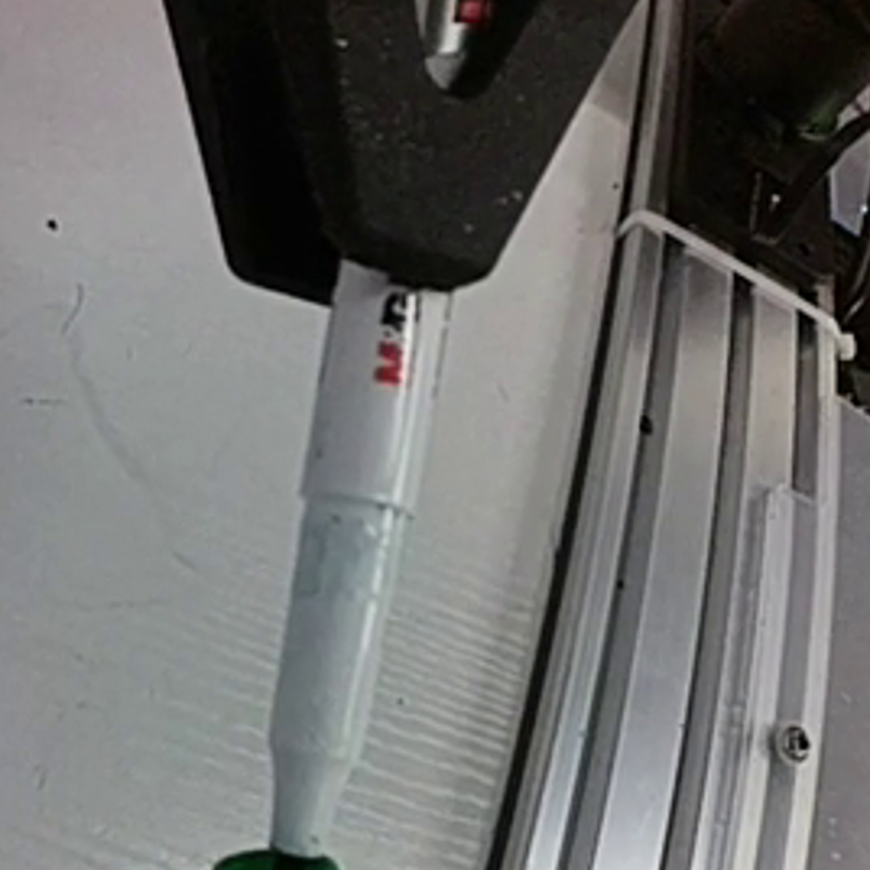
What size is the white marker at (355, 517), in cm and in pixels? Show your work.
True size: about 4.8 cm
Edges: (299, 856), (395, 283)
Size in pixels = sqrt((395 - 299)^2 + (856 - 283)^2) = 581 px
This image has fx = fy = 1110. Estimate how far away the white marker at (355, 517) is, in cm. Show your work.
Distance = focal length * true size / size in pixels = 1110 * 4.8 / 581 = 9.2 cm
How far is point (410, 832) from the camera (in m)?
0.26
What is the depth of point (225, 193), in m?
0.09
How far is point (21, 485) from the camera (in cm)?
26.1
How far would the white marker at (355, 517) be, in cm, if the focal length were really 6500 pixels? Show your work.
Distance = focal length * true size / size in pixels = 6500 * 4.8 / 581 = 53.7 cm
